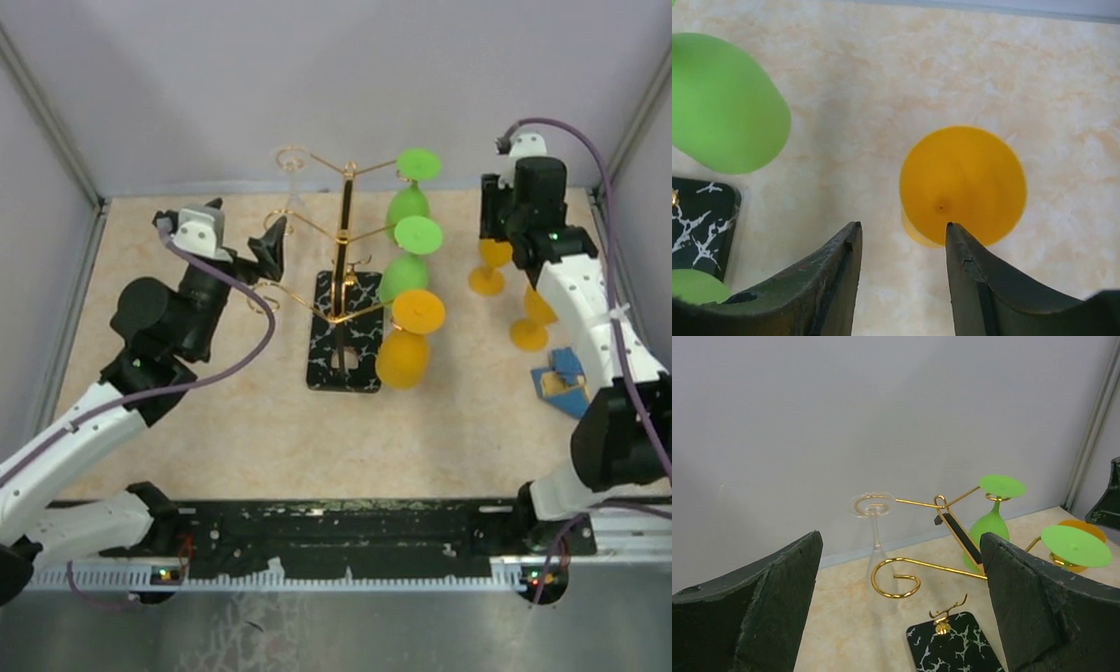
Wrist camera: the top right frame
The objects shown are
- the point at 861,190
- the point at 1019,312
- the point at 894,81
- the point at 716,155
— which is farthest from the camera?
the point at 894,81

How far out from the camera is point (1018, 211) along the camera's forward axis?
226 millimetres

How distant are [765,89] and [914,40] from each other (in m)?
0.249

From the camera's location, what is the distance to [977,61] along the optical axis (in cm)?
43.1

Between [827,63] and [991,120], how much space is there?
206 millimetres

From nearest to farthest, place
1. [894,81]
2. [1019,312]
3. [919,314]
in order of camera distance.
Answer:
1. [1019,312]
2. [919,314]
3. [894,81]

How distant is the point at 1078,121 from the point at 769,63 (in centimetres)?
37.5

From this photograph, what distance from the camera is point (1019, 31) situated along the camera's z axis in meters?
0.442

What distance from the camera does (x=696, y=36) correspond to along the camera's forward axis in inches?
8.01

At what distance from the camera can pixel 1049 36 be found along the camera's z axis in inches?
17.33

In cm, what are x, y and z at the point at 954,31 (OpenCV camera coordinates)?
(7.3, -17.0, 44.1)

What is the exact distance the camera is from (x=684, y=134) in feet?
0.724

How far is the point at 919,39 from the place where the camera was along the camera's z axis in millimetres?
438

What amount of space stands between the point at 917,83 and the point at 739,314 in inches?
15.83

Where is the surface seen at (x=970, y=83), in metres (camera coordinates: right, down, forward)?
(0.089, -0.102, 0.425)

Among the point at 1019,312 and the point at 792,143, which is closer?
the point at 1019,312

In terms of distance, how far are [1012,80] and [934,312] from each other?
282 mm

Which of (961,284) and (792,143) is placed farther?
(792,143)

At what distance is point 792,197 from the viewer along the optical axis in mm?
393

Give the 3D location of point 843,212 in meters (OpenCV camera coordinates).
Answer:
(-0.057, 0.049, 0.389)

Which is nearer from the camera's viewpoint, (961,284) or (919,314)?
(961,284)

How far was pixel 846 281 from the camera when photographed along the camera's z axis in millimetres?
103

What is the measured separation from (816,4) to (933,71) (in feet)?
0.555
